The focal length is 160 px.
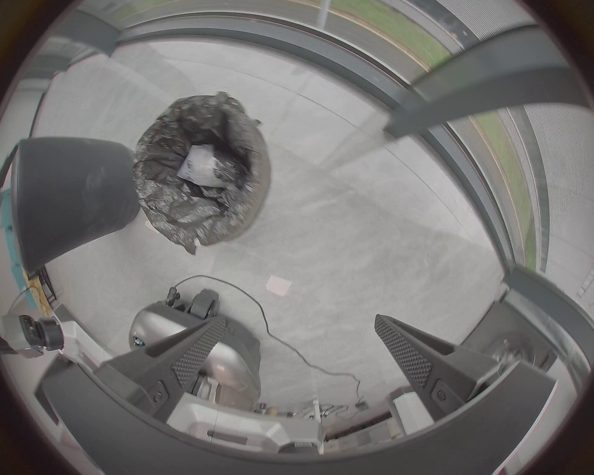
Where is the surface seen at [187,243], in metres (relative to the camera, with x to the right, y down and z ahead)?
(-0.174, 0.007, 0.225)

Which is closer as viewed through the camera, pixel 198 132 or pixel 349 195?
pixel 198 132

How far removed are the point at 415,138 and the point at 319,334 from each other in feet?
2.682

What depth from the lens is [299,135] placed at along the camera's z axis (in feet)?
1.291

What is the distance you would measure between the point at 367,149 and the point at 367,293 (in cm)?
49.2

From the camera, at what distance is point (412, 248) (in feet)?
1.661

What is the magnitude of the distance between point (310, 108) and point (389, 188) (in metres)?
0.328

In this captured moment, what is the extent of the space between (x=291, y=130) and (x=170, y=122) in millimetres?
304

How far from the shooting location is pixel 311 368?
719mm

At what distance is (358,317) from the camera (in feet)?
1.963

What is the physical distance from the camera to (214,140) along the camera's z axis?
0.243 m

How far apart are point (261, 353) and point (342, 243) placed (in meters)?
0.643

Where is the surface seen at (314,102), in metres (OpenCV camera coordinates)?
(0.046, -0.376, 0.360)

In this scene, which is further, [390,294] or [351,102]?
[390,294]

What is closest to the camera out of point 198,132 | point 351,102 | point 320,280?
point 198,132

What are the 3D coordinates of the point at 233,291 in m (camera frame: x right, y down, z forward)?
(-0.228, 0.187, 0.537)

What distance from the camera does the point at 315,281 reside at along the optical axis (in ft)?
1.750

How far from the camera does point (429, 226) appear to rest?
0.481 m

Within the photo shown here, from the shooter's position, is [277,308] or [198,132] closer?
[198,132]

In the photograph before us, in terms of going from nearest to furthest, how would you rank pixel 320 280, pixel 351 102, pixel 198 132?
pixel 198 132 → pixel 351 102 → pixel 320 280

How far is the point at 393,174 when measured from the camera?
1.405 ft

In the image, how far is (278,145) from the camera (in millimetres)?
405

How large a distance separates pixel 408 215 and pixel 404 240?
88 millimetres
